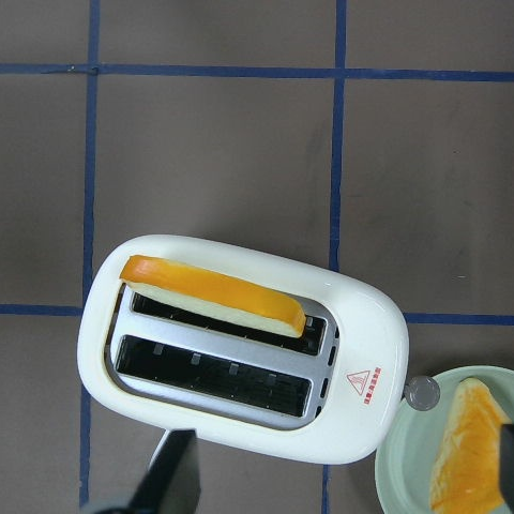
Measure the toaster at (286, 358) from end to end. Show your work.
True size ≈ 22.3 cm
Edge pixels: (84, 308), (403, 388)
Size in the image = √((403 − 84)² + (388 − 308)²) = 329 px
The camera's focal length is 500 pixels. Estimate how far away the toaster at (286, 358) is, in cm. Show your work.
Depth = focal length × true size ÷ size in the image = 500 × 22.3 ÷ 329 = 33.9 cm
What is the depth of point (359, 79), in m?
0.491
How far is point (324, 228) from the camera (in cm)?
49.5
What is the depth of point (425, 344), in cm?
49.7
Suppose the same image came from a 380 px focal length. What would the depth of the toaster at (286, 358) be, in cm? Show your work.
Depth = focal length × true size ÷ size in the image = 380 × 22.3 ÷ 329 = 25.8 cm
